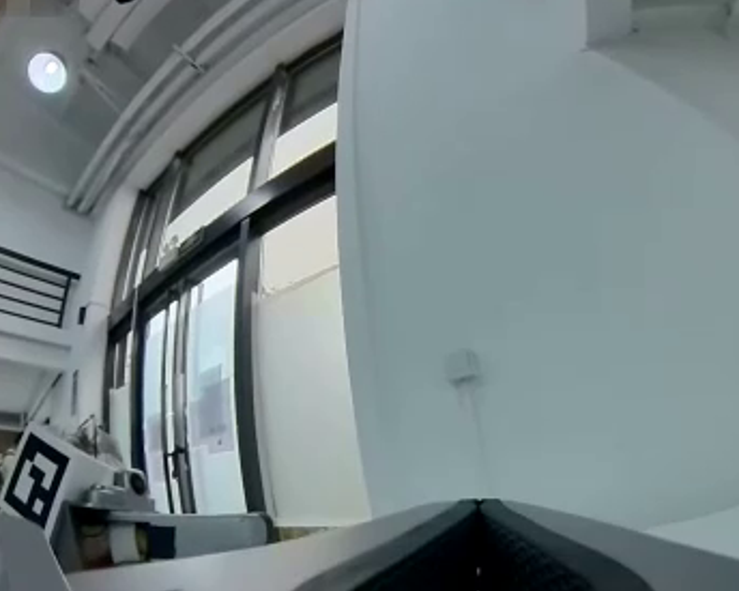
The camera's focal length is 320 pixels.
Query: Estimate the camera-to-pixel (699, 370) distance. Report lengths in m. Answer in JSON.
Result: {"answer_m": 0.51}
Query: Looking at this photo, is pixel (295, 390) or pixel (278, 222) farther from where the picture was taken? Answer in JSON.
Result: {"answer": "pixel (278, 222)"}
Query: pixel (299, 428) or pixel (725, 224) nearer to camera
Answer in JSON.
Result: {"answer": "pixel (725, 224)"}
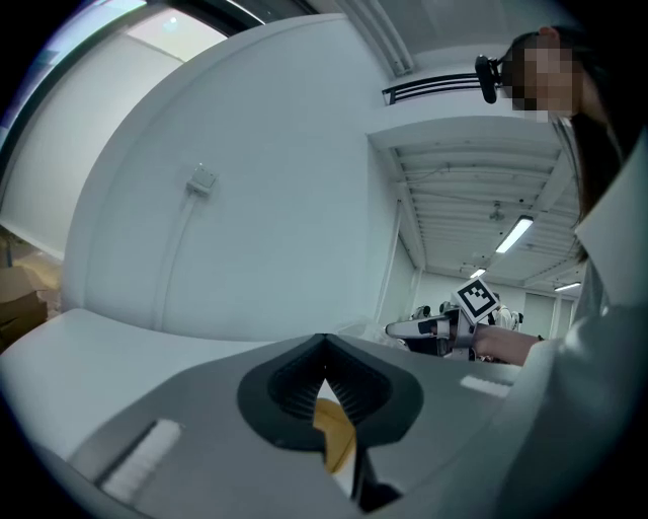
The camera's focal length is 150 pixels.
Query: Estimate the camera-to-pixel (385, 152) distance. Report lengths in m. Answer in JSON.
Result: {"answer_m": 1.38}
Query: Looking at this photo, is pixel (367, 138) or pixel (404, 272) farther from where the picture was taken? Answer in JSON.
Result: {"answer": "pixel (404, 272)"}
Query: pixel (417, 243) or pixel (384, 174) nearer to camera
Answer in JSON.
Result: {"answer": "pixel (384, 174)"}
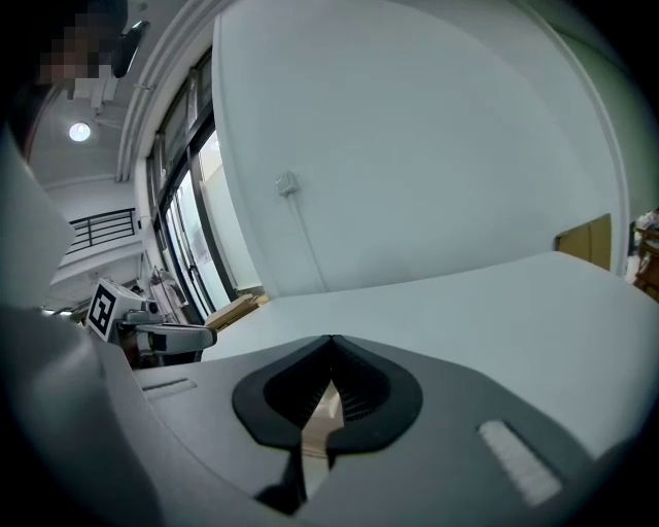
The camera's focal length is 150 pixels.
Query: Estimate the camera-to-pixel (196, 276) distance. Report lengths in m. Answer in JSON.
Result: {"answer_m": 1.76}
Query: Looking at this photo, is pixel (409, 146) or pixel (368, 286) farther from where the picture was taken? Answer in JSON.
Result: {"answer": "pixel (368, 286)"}
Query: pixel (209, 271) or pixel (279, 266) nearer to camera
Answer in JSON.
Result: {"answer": "pixel (279, 266)"}
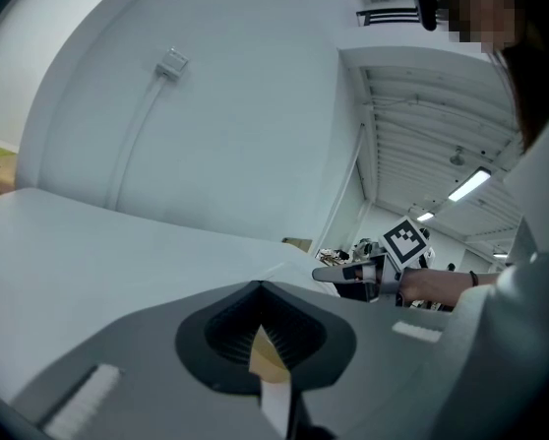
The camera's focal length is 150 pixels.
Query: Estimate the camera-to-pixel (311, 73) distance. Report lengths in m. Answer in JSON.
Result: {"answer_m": 0.71}
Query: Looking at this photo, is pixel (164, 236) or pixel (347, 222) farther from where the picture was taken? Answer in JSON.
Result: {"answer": "pixel (347, 222)"}
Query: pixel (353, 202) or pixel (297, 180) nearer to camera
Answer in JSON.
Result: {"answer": "pixel (297, 180)"}
